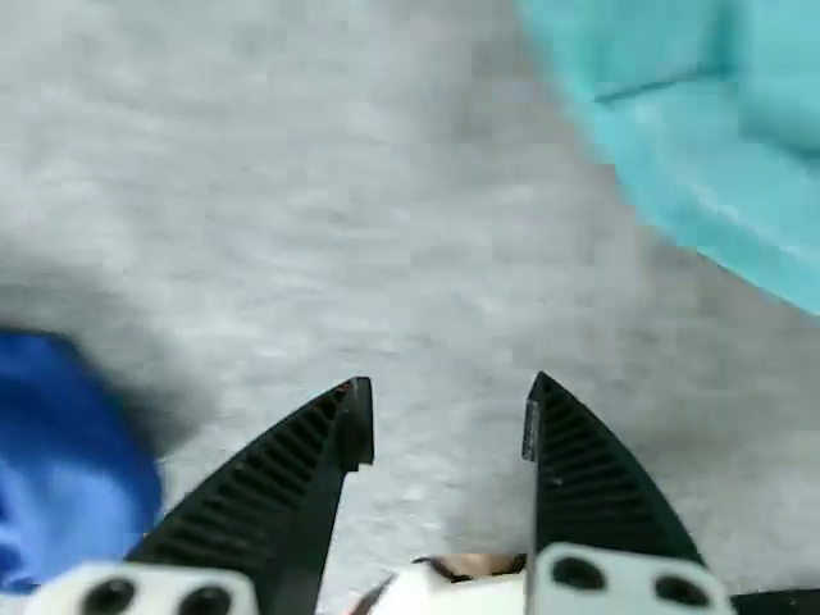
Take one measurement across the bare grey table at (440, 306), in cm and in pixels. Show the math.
Physical size ≈ 24.0 cm
Endpoints: (39, 306), (789, 306)
Size in pixels = 789 − 39 = 750 px
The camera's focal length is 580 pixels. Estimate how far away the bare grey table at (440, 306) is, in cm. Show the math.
Depth = focal length × physical size / size in pixels = 580 × 24.0 / 750 = 18.6 cm
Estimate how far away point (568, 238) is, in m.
0.179
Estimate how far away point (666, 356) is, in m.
0.198
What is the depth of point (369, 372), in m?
0.201
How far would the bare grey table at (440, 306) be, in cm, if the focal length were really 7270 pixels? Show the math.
Depth = focal length × physical size / size in pixels = 7270 × 24.0 / 750 = 232.6 cm
